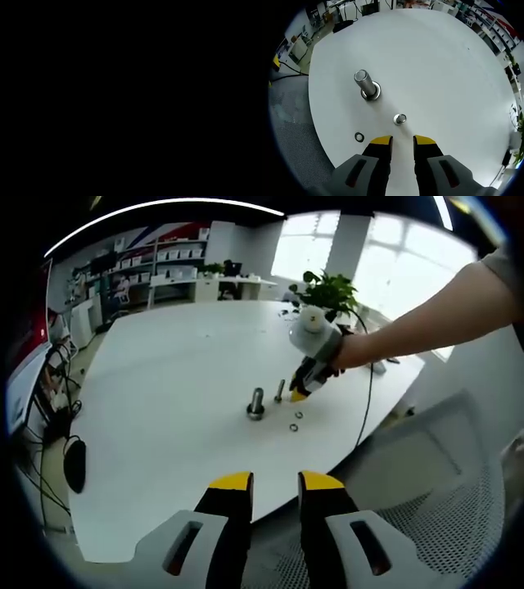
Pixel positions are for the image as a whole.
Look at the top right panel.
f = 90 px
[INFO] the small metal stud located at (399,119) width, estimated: 2.3 cm.
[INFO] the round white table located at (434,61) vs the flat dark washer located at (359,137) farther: The round white table.
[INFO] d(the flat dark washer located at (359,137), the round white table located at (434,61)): 23.4 cm.
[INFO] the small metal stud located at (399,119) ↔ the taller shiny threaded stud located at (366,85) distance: 7.6 cm.
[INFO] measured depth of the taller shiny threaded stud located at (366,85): 10.7 cm.
